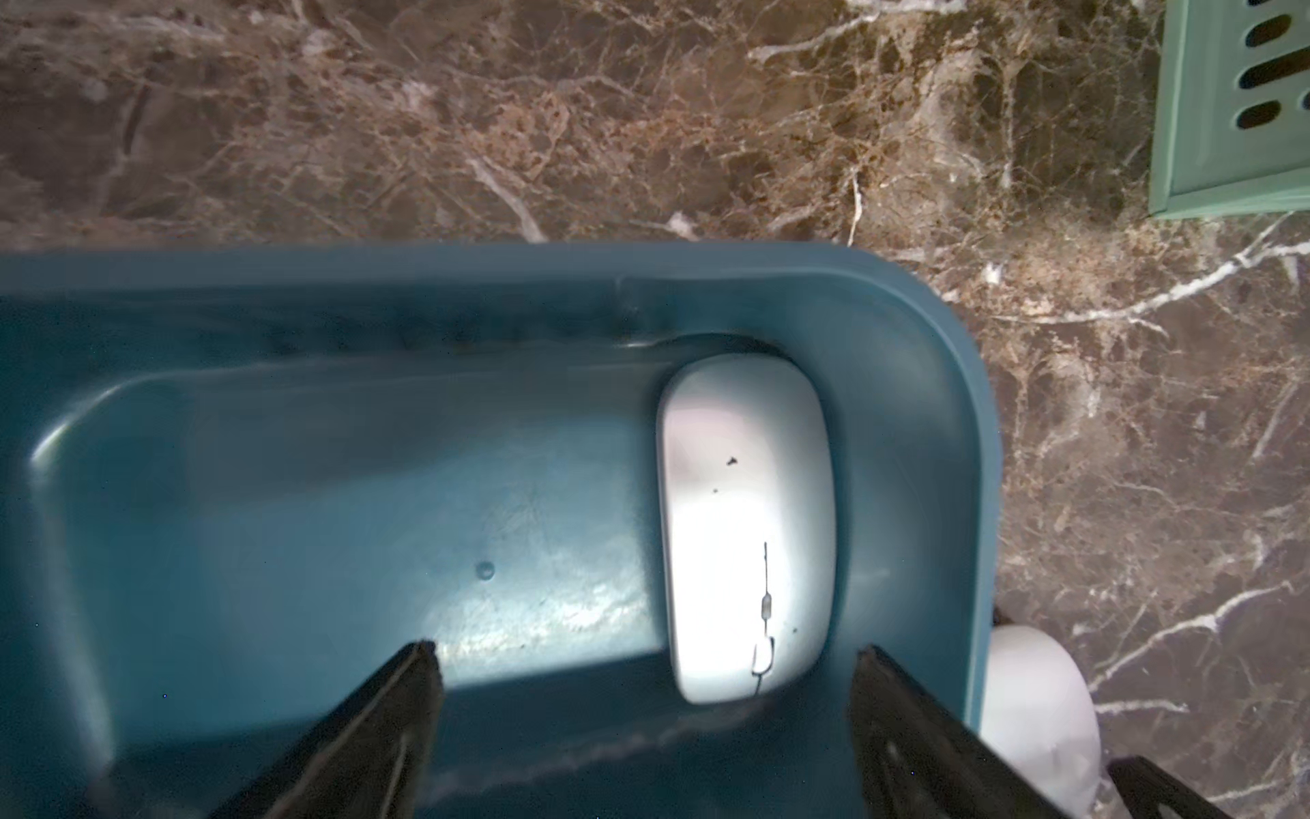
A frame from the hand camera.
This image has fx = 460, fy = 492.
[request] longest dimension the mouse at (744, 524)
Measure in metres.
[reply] Maybe 0.097 meters.
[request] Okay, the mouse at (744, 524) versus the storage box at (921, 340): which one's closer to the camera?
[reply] the storage box
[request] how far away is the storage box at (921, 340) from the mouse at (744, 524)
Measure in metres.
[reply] It's about 0.066 meters.
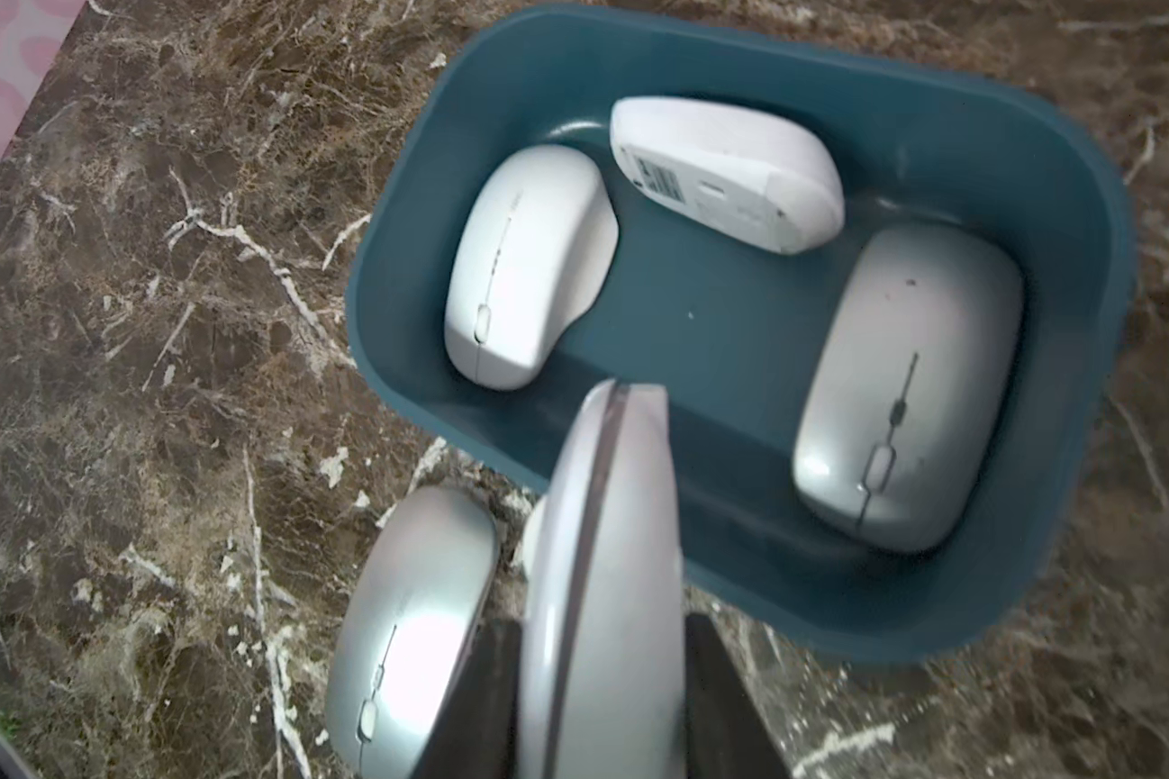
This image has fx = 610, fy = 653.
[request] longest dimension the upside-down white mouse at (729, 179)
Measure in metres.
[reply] Maybe 0.092 meters.
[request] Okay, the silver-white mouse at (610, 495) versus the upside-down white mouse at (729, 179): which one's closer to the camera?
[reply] the silver-white mouse
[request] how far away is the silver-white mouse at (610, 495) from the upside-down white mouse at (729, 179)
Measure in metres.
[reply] It's about 0.166 meters.
